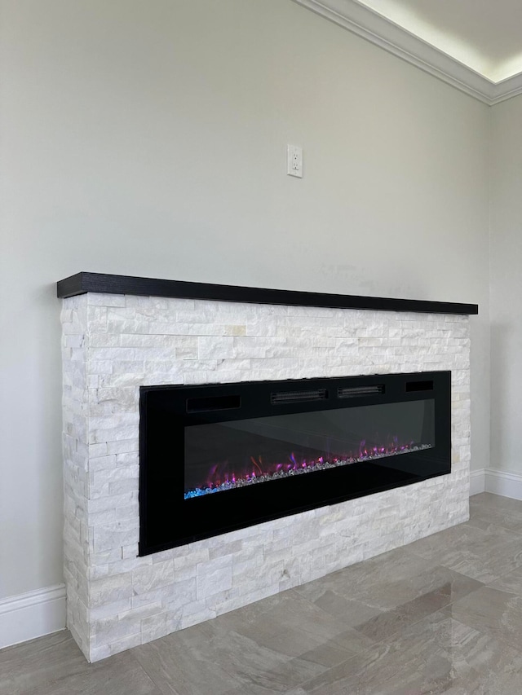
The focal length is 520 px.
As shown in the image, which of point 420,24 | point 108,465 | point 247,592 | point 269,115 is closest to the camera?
point 108,465

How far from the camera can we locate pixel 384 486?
2.35 m

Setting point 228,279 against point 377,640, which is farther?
point 228,279

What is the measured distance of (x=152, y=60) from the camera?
1.95m

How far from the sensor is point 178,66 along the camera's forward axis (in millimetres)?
2014

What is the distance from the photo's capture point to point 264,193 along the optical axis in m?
2.28

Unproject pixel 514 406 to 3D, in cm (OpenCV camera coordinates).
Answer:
(158, 37, 324)

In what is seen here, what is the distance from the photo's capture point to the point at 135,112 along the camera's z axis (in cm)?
191

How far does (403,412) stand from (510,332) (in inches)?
49.3

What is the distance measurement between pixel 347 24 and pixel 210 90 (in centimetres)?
94

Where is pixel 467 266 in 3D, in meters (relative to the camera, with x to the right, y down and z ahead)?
(1.28, -0.51, 3.21)

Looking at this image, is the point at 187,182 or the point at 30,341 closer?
the point at 30,341

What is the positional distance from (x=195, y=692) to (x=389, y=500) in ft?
4.08

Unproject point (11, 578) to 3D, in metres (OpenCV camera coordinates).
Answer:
(-0.81, 0.75, 1.69)

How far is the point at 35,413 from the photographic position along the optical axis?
173 centimetres

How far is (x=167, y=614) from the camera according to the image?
1696 mm

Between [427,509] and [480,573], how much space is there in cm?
43

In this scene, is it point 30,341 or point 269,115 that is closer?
point 30,341

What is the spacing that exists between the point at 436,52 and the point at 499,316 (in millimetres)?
1607

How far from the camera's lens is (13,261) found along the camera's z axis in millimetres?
1678

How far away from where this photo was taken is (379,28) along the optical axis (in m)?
2.64

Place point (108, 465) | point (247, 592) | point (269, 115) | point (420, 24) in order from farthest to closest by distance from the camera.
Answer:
point (420, 24)
point (269, 115)
point (247, 592)
point (108, 465)

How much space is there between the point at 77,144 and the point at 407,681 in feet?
6.46
